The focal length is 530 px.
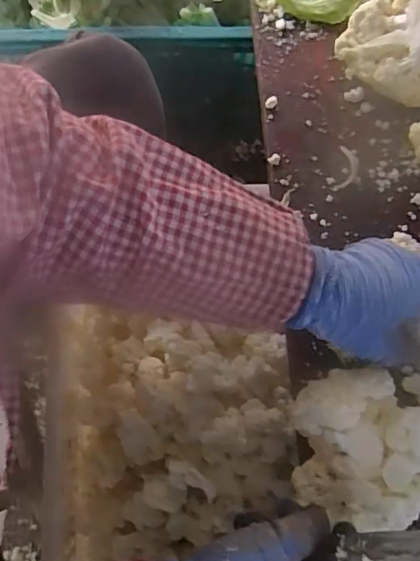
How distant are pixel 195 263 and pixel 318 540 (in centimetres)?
20.2

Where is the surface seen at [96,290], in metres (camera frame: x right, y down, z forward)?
(-0.075, 0.006, 0.349)

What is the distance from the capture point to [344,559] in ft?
1.174

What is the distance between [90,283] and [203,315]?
0.265 ft

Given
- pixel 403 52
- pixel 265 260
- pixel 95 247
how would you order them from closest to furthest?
pixel 95 247, pixel 265 260, pixel 403 52

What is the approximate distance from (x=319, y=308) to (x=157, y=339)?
0.271m

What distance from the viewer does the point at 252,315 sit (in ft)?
1.206

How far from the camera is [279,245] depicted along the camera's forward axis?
1.139ft

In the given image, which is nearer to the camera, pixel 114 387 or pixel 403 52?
pixel 403 52

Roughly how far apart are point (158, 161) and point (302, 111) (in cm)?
22.8

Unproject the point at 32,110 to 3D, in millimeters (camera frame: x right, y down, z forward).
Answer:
(-99, -95, 287)

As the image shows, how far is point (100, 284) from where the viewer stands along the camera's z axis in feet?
1.127

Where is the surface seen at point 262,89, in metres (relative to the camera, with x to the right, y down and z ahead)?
(0.051, -0.188, 0.513)

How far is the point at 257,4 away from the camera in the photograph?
0.531 meters

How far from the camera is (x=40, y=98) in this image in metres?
0.290

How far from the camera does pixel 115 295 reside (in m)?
0.355

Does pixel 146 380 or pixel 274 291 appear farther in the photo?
pixel 146 380

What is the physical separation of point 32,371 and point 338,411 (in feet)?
1.691

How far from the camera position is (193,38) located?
0.616m

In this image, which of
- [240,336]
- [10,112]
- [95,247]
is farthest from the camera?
[240,336]

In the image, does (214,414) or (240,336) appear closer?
(214,414)

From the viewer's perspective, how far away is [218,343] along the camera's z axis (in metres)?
0.634

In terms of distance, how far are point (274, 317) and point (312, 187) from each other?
0.573 ft
